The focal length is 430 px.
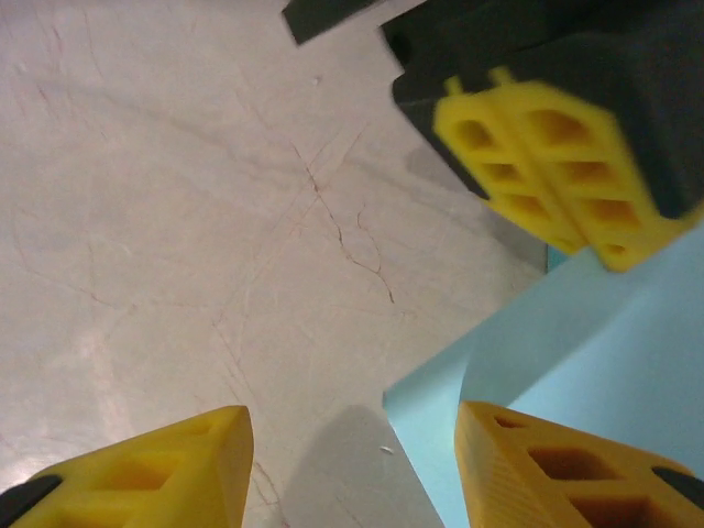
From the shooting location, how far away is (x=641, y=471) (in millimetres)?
62

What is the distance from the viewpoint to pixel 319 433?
0.427ft

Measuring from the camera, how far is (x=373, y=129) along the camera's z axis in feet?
0.58

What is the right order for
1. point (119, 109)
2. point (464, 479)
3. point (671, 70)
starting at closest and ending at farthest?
point (671, 70) → point (464, 479) → point (119, 109)

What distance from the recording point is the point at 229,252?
0.15 meters

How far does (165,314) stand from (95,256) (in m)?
0.03

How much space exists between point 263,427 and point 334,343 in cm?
3.3

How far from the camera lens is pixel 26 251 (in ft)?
0.48

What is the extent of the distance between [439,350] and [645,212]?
3.14 inches

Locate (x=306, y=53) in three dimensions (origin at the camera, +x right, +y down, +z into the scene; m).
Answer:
(-0.018, -0.094, 0.189)

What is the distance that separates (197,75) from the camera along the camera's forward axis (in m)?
0.18

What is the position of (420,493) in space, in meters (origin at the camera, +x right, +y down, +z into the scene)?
(0.022, 0.067, 0.126)

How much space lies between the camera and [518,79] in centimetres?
6.6

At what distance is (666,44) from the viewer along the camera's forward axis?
5.3 centimetres

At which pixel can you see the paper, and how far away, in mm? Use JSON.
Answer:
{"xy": [594, 342], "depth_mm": 102}

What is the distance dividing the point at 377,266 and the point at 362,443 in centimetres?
5.8

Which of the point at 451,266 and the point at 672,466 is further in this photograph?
the point at 451,266
